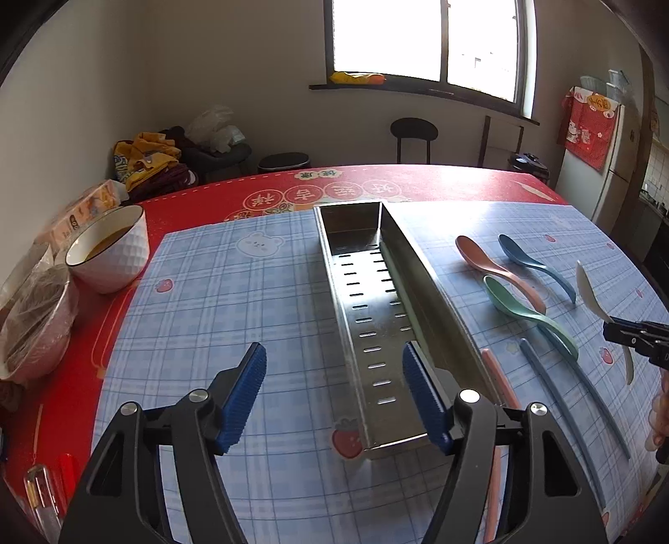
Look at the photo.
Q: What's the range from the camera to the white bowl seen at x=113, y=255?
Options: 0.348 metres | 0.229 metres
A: 0.229 metres
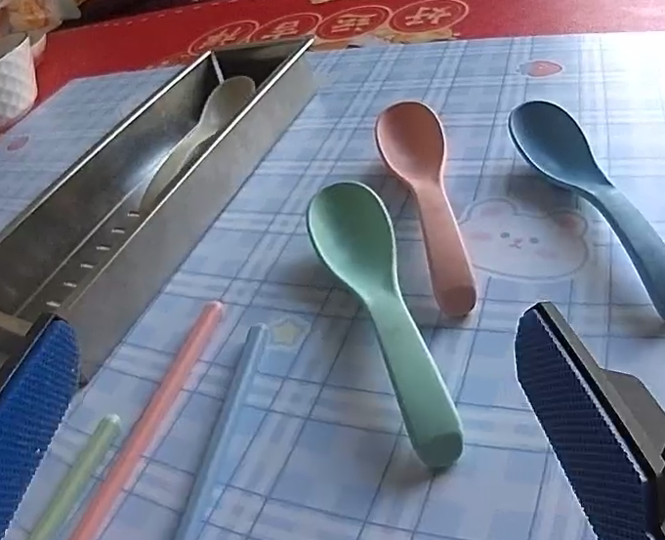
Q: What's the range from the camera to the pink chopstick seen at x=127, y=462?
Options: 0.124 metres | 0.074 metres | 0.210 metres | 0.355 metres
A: 0.210 metres
